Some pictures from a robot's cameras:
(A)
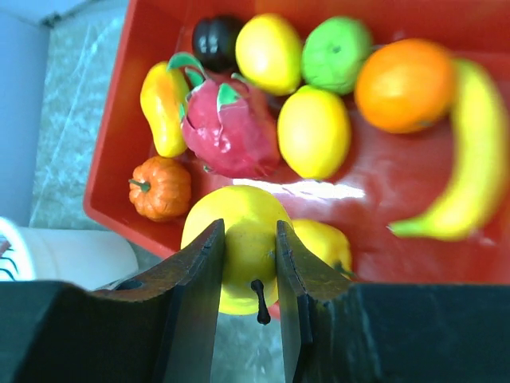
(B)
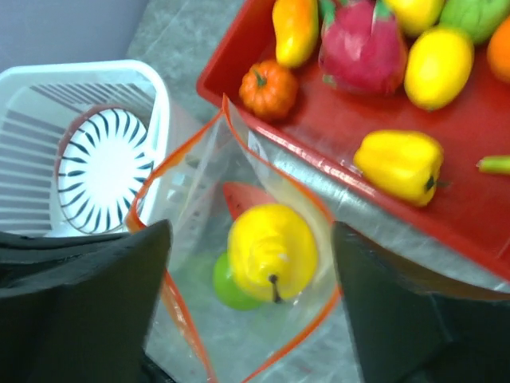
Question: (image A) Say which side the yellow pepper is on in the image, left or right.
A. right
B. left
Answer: B. left

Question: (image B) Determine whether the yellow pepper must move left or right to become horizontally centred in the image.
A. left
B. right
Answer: A. left

